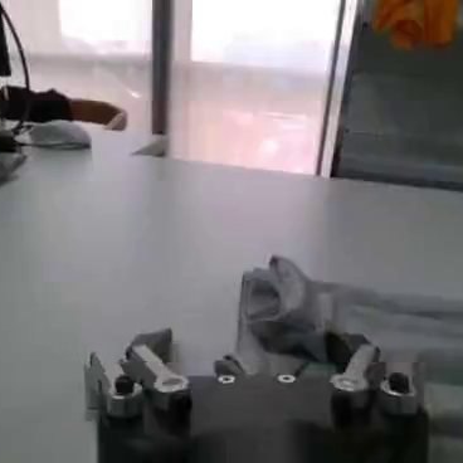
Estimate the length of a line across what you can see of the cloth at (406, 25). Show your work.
Actual span ~ 18.6 cm
Opposite edges: (373, 25), (456, 25)
Span in pixels = 456 - 373 = 83 px
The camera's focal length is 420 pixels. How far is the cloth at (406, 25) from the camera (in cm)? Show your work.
Depth = focal length * actual span / span in pixels = 420 * 18.6 / 83 = 94.1 cm
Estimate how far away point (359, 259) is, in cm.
35.2
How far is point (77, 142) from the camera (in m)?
0.685
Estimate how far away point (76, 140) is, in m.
0.684
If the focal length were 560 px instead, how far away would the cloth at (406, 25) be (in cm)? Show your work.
Depth = focal length * actual span / span in pixels = 560 * 18.6 / 83 = 125.5 cm
